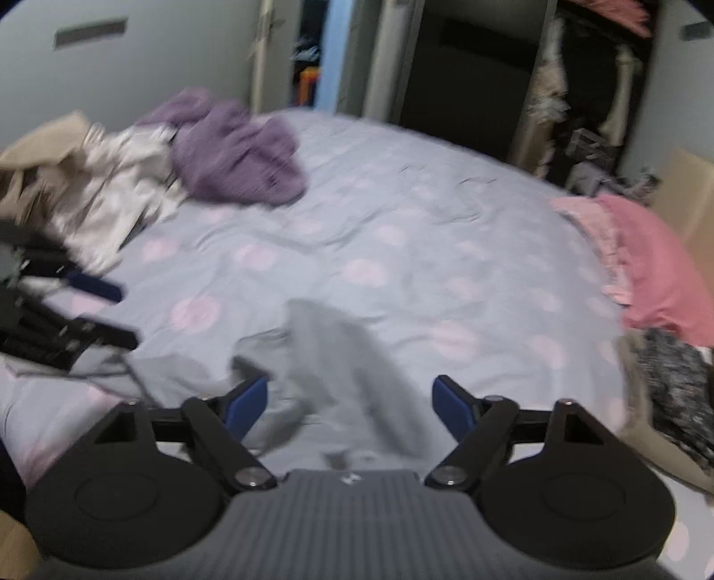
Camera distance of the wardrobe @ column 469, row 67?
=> around 1782 mm
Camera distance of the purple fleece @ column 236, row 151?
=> around 622 mm
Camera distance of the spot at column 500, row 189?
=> around 1040 mm
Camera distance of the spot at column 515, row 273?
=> around 637 mm
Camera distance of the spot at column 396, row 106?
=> around 2178 mm
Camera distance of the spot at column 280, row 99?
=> around 2275 mm
